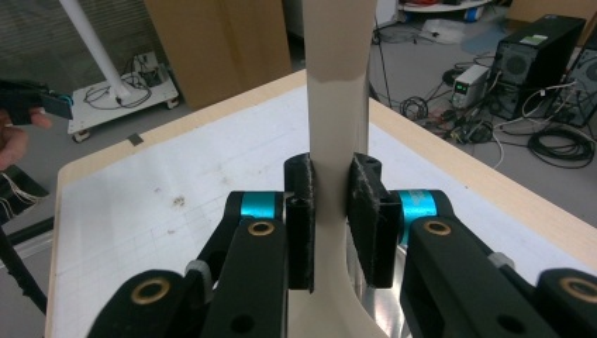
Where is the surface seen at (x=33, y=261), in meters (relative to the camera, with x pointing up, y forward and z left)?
(-0.373, 1.219, 1.064)

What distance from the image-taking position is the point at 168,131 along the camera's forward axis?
2.028 feet

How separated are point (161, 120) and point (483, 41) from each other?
2210 mm

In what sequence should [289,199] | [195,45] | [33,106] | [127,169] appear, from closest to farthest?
[289,199], [33,106], [127,169], [195,45]

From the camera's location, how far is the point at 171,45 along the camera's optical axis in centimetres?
174.7

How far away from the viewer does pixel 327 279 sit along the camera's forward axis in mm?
121

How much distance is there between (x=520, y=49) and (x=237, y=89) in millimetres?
1535

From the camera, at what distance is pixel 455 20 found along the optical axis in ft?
7.729

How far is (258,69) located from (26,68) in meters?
1.682

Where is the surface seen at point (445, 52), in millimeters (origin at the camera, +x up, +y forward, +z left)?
(778, 2049, -990)

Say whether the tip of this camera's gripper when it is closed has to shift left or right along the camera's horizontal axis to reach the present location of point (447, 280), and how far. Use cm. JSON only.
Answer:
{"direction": "right", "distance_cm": 1.7}

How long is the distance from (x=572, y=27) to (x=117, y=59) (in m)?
2.731

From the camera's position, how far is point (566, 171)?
3.925ft

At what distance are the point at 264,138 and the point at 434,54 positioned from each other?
6.405 ft

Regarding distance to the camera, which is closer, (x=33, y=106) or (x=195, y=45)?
(x=33, y=106)

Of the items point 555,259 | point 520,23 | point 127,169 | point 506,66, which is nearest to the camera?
point 555,259

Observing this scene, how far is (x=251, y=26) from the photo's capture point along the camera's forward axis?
6.006ft

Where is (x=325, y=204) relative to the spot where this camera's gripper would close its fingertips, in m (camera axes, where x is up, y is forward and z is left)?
(-0.006, -0.007, -0.001)

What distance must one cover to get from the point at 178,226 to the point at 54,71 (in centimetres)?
257.6

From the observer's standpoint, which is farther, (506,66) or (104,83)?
(104,83)

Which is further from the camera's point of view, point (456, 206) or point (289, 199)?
point (456, 206)

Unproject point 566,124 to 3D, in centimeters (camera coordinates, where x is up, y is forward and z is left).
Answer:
(19.3, 134.5, -118.7)

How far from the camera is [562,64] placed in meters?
1.376

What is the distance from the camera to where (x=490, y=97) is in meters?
1.471

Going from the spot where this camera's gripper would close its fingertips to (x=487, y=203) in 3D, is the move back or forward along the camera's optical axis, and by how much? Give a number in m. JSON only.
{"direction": "forward", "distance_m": 0.259}

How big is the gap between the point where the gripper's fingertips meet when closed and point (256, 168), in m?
0.378

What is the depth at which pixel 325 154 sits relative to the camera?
0.316 ft
